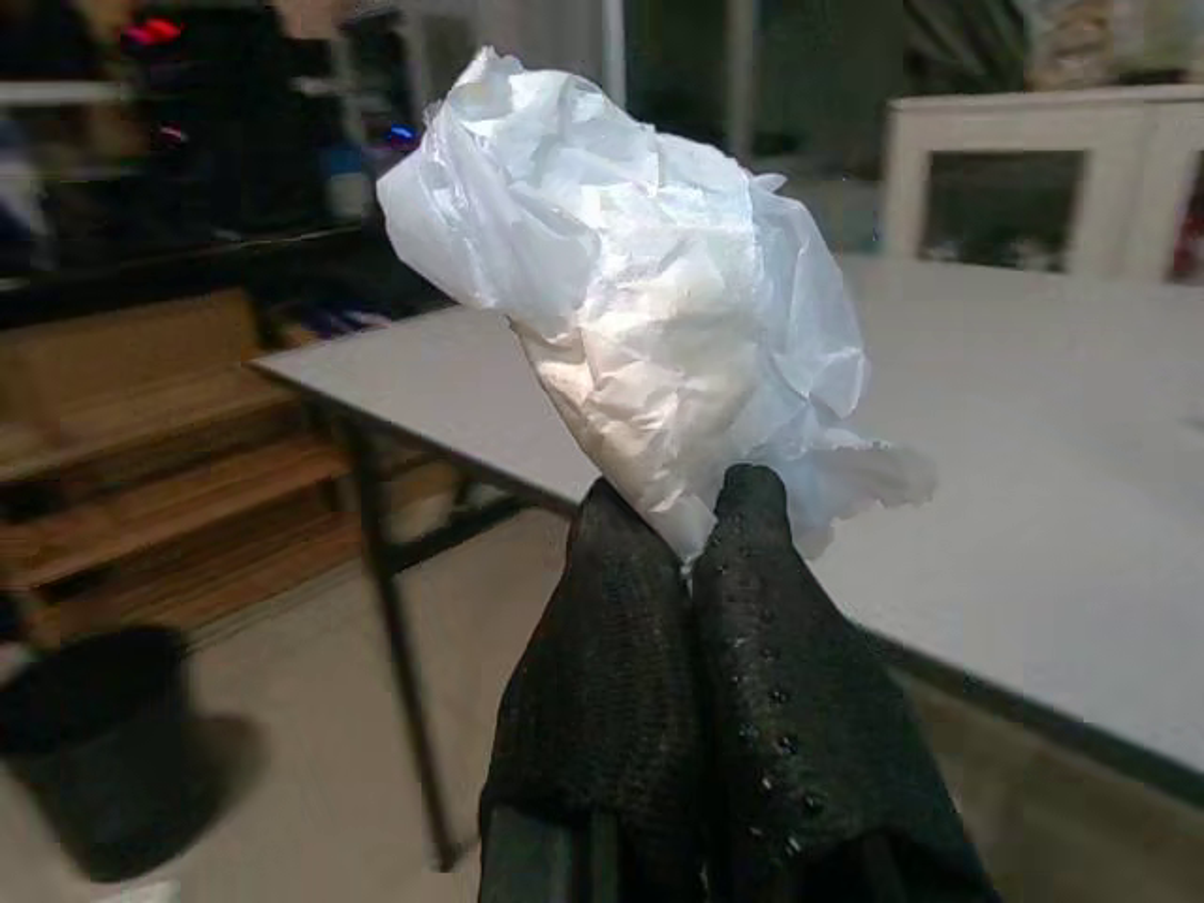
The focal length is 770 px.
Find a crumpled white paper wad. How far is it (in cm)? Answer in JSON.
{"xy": [633, 301], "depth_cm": 8.9}
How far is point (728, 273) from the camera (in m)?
0.090
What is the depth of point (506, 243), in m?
0.090
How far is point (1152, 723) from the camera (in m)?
0.256
